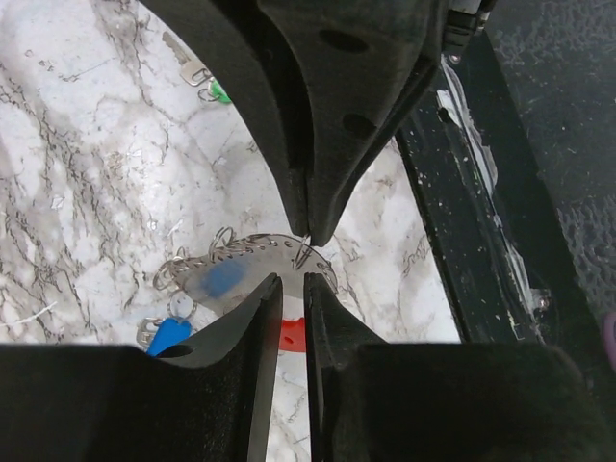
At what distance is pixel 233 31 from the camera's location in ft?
0.216

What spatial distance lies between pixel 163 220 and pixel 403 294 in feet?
0.653

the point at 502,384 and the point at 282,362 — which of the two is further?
the point at 282,362

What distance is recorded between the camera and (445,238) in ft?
1.071

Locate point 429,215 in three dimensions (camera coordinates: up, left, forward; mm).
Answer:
(18, -103, 328)

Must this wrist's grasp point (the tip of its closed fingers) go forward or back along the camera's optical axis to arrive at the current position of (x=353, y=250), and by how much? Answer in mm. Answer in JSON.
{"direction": "forward", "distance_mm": 160}

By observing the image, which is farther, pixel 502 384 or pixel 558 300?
pixel 558 300

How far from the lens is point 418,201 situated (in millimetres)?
328

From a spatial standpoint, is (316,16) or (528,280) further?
(528,280)

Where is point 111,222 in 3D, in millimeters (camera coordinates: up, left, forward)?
(10, 148, 277)

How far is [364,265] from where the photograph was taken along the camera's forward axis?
30.8 centimetres

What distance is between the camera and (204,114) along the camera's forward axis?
305mm

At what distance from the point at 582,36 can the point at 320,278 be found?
444mm

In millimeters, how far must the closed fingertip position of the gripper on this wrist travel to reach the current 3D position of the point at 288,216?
27

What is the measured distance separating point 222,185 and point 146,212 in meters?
0.060

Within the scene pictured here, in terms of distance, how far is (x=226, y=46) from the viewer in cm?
7.2

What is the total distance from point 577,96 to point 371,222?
0.263 metres

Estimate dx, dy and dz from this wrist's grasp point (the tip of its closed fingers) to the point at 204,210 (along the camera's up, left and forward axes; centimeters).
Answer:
(3.8, 7.6, 14.2)

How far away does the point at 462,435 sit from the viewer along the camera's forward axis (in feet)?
0.095

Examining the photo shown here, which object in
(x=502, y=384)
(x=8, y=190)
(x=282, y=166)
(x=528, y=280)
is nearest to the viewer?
(x=502, y=384)

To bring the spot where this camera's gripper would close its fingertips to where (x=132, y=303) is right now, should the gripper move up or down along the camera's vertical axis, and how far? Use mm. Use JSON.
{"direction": "down", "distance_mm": 30}

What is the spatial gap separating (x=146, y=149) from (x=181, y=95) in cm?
5.3

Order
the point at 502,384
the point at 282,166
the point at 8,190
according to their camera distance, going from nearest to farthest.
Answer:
1. the point at 502,384
2. the point at 282,166
3. the point at 8,190

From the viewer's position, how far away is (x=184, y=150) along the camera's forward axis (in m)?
0.297

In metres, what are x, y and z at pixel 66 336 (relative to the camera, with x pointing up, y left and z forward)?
(-0.070, 0.170, 0.259)

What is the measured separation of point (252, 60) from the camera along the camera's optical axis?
2.92 inches

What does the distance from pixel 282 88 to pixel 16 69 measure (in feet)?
1.008
